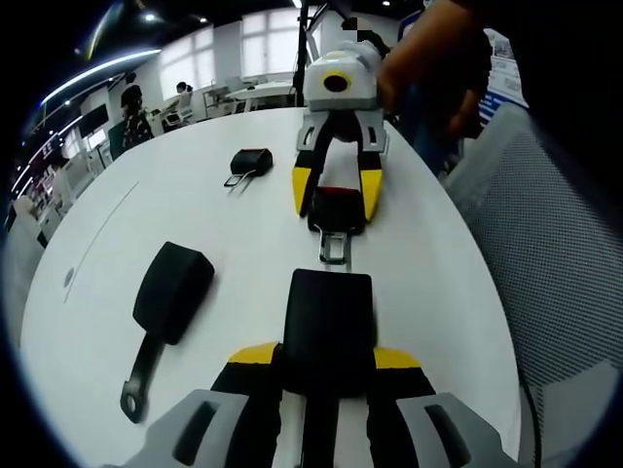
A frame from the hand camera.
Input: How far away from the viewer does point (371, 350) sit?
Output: 3.7 inches
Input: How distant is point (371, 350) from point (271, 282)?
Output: 3.6 inches
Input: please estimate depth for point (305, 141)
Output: 7.9 inches
